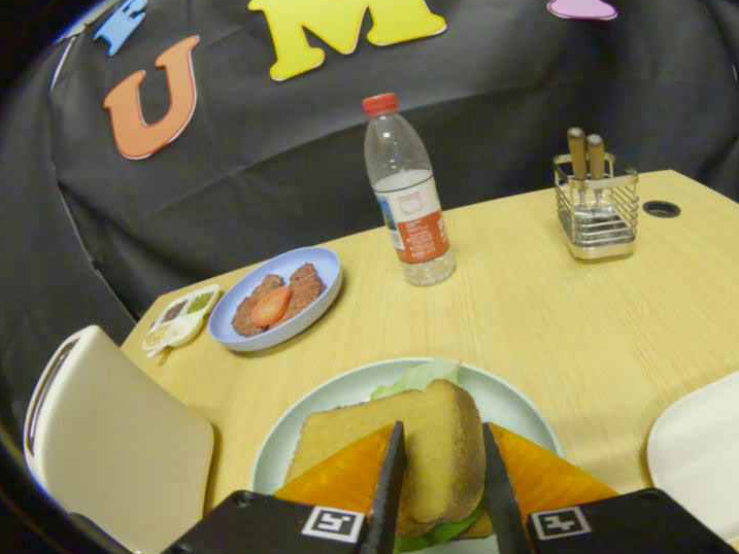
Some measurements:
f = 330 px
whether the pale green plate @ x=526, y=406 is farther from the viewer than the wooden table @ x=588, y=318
nope
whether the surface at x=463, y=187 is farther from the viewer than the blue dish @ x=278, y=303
yep
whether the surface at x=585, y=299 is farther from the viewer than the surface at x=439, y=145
nope
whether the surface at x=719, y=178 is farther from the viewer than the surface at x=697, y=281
yep
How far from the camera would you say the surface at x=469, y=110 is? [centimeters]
About 54.6cm from the camera.
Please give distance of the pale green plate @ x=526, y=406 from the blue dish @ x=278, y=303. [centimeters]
approx 31.6cm
